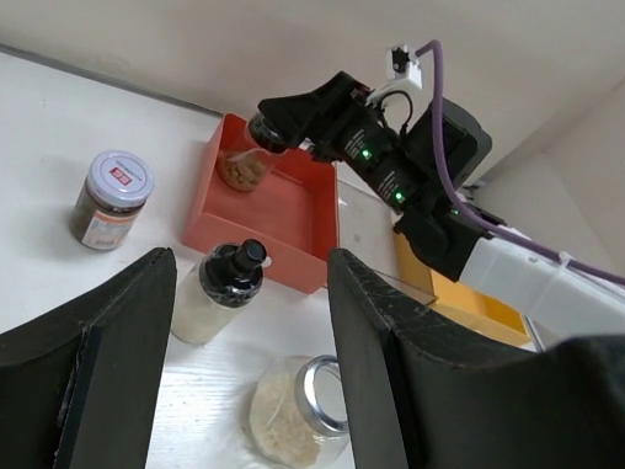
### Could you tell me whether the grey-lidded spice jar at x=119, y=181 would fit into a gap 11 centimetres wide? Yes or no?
yes

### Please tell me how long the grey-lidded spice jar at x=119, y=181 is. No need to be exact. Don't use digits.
ten centimetres

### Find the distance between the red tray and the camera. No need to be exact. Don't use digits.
sixty-nine centimetres

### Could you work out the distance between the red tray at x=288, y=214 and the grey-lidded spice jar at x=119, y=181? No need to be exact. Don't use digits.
twenty-nine centimetres

